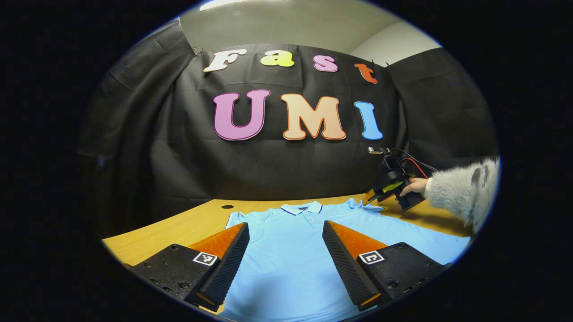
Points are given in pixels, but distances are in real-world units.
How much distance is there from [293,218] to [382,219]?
26.8cm

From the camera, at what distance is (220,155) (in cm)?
67.0

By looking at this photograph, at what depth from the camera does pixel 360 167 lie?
2.314ft

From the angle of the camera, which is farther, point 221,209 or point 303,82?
point 303,82

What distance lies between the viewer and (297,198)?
2.270 ft

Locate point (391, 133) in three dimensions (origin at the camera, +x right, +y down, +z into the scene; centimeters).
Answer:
(66.3, -22.1, 70.9)

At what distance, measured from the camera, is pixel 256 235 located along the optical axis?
300 millimetres

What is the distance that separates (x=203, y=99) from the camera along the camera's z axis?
0.655m

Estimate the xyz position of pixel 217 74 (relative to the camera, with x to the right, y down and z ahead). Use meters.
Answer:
(-0.437, -0.651, 0.657)

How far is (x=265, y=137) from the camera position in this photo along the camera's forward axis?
26.76 inches

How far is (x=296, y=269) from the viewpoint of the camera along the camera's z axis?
0.166 metres

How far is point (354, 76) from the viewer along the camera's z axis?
69.7cm

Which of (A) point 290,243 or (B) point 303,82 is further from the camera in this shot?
(B) point 303,82

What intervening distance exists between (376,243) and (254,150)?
654 mm

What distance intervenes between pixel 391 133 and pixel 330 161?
0.496 m

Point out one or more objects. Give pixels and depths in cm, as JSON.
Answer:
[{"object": "shirt", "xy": [291, 250], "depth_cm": 22.8}]

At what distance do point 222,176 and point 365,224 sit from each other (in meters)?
0.655
